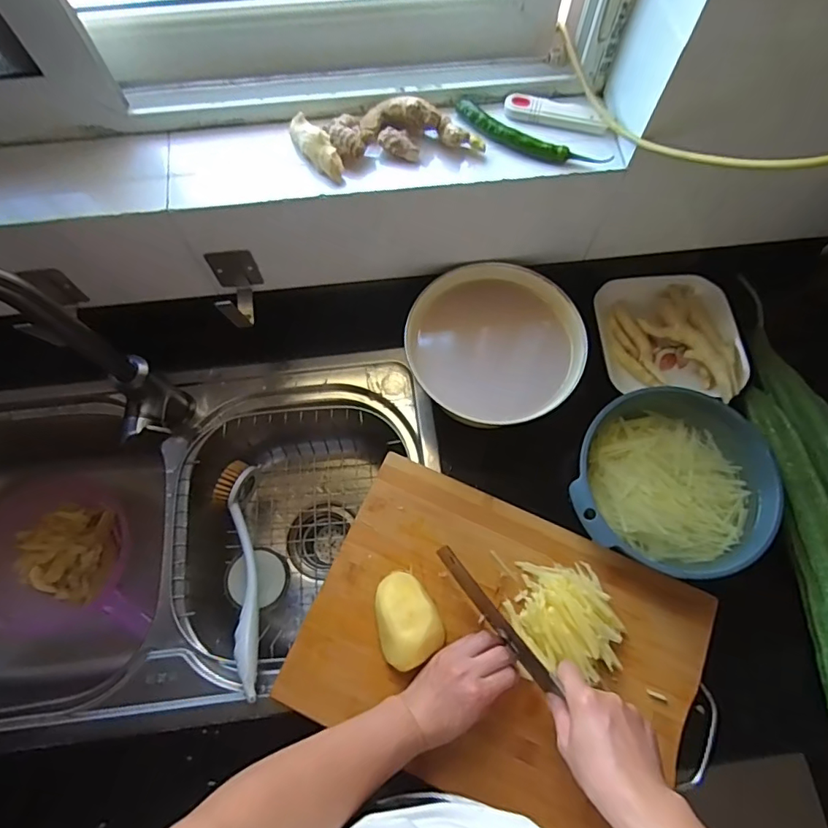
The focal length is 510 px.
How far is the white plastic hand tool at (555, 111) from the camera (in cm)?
50.9
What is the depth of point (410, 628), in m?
0.511
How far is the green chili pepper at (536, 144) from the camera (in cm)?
49.8
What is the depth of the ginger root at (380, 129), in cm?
49.1
